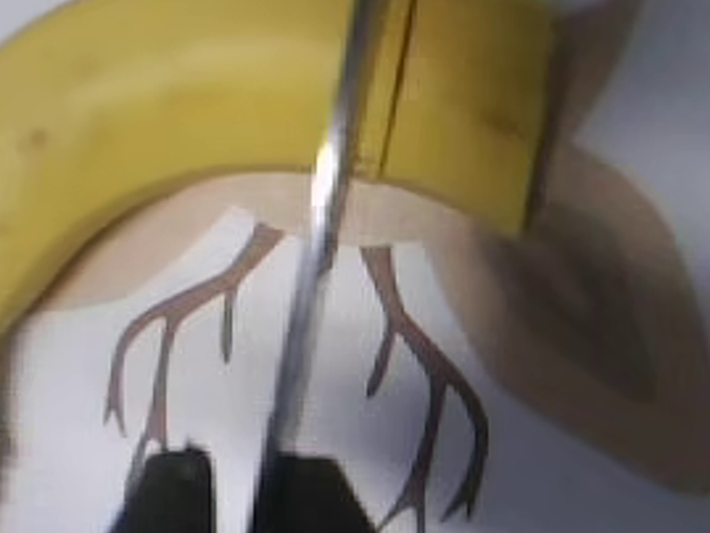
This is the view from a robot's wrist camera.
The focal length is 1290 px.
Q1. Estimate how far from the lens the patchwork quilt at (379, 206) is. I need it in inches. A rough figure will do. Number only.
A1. No patchwork quilt in this image

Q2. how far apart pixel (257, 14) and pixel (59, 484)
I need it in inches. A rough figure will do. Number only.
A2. 4

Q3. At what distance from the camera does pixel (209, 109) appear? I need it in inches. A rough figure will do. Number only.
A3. 8

